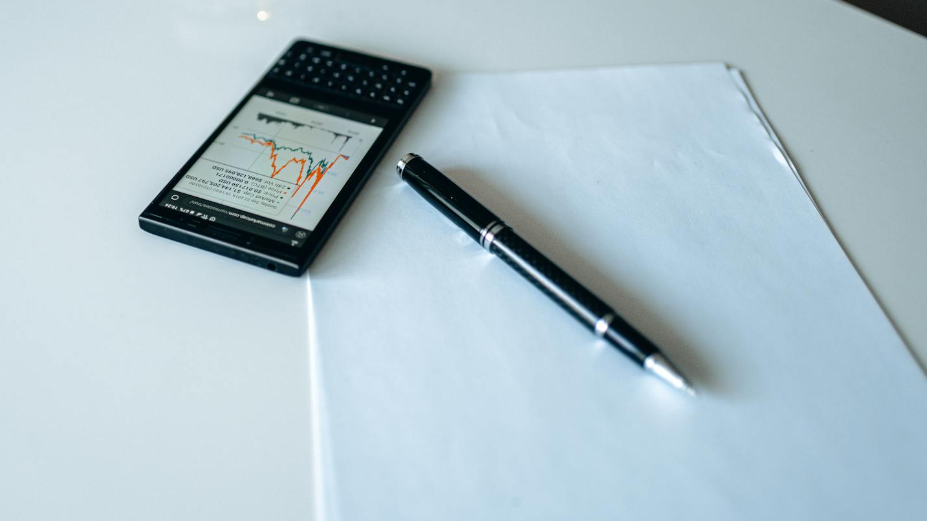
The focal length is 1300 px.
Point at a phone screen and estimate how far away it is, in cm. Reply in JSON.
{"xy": [276, 165], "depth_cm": 53.5}
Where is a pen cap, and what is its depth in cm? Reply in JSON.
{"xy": [446, 196], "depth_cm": 51.6}
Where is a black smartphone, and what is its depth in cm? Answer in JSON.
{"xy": [290, 157], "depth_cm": 54.0}
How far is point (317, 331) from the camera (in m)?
0.475
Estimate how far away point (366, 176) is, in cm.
53.2
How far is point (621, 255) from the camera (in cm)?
50.1
